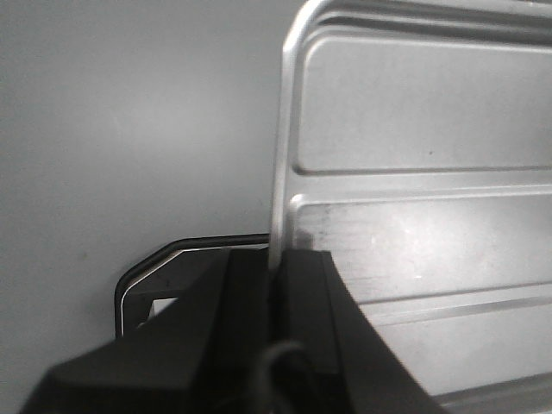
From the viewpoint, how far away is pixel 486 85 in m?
0.154

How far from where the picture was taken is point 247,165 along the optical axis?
1017 millimetres

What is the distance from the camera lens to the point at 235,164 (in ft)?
3.323

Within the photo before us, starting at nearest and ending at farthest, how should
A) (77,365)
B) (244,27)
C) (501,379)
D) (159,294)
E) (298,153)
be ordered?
(77,365)
(298,153)
(501,379)
(159,294)
(244,27)

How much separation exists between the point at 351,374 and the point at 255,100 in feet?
3.328

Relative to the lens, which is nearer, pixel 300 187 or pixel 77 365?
pixel 77 365

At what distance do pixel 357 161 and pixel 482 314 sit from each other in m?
0.087

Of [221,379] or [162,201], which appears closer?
[221,379]

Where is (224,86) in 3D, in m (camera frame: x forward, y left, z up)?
(1.006, 0.098, 0.239)

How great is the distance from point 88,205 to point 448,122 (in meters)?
0.896

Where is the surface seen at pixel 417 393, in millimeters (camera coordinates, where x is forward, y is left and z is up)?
(68, -24, -33)

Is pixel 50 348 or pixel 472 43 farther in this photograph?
pixel 50 348

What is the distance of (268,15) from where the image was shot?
1.030m

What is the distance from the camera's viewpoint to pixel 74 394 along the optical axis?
58 mm

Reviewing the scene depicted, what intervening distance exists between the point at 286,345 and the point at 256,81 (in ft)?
3.319

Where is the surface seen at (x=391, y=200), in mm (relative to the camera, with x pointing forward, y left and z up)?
(154, -45, -5)

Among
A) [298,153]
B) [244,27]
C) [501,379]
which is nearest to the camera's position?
[298,153]

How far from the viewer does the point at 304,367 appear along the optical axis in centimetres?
7.9

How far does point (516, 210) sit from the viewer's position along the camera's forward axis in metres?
0.167

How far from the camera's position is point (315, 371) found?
3.06 inches

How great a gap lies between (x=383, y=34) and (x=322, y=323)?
97mm

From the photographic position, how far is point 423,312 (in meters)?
0.170

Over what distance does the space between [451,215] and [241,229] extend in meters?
0.929
